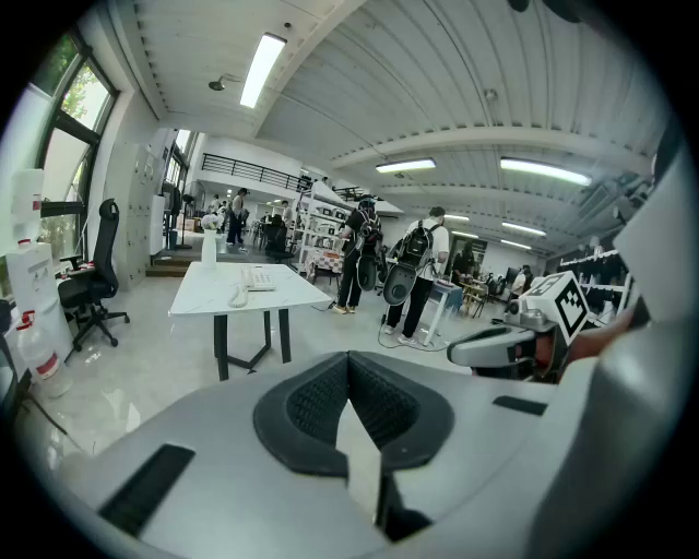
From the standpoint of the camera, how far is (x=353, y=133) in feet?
7.964

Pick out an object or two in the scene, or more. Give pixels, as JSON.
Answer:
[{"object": "ceiling strip lights", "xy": [263, 69]}]

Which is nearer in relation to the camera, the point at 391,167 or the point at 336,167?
the point at 391,167

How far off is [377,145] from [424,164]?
40.08 inches

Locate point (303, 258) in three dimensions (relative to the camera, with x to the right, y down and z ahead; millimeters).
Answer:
(-1035, -424, 3724)

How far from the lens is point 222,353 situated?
67.9 centimetres

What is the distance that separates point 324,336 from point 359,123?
10.538 feet

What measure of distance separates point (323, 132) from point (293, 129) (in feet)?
1.978

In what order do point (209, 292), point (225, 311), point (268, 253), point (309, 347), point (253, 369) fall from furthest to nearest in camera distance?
point (268, 253), point (309, 347), point (253, 369), point (209, 292), point (225, 311)

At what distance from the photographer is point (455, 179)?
3.041 m

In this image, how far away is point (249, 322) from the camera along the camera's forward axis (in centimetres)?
162.1

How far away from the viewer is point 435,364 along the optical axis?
5.335 ft

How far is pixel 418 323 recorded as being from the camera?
2.625 m

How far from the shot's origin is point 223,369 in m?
0.691

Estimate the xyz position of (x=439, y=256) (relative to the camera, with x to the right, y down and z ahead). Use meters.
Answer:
(0.909, -0.203, 1.504)

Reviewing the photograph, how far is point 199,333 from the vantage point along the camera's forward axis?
118.9cm

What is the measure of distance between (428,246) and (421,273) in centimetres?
33.5

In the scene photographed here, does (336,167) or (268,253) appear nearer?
(268,253)
